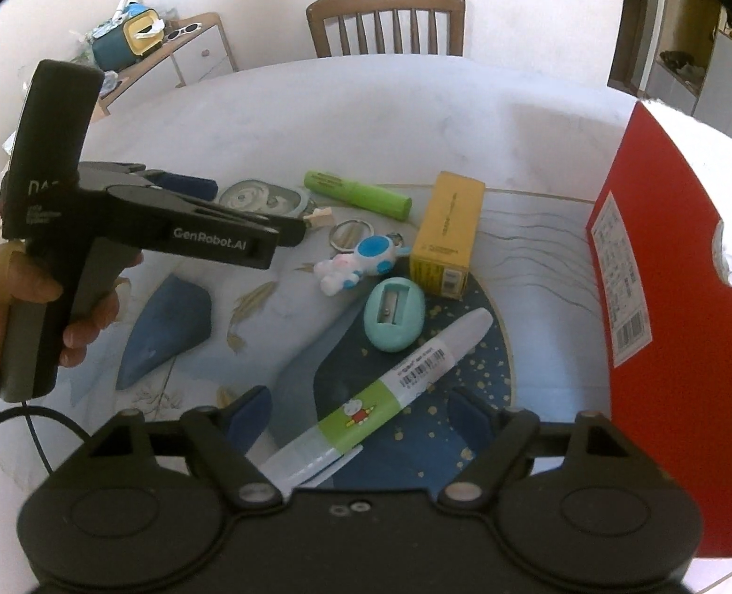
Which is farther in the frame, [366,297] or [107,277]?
[366,297]

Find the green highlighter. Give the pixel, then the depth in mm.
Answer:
[358, 194], 232 mm

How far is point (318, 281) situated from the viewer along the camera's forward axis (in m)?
0.21

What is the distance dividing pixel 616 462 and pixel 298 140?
0.33 meters

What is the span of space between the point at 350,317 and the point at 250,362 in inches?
2.48

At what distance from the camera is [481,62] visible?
0.37 metres

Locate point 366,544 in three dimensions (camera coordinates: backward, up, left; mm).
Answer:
(-43, -37, 0)

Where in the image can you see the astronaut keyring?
[358,265]

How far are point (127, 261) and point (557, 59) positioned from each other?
1.24 m

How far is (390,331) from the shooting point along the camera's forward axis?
169 millimetres

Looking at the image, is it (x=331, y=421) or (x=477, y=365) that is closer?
(x=331, y=421)

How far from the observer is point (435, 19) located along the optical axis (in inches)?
30.70

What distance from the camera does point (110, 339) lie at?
210mm

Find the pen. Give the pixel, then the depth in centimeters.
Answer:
(386, 396), 15.2 centimeters

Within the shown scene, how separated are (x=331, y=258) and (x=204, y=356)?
100 millimetres

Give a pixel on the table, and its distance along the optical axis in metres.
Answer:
(322, 122), 0.314 metres

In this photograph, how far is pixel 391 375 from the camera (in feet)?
0.52

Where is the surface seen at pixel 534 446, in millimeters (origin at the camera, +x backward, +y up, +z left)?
(-76, -38, -43)

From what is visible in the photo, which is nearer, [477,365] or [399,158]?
[477,365]

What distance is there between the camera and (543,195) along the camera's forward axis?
0.23 metres

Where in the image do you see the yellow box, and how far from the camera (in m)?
(447,234), 0.180 m

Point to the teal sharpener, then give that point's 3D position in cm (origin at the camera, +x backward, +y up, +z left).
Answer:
(395, 314), at (-17.3, -0.9, -1.5)

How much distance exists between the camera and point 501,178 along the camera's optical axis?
0.808 ft
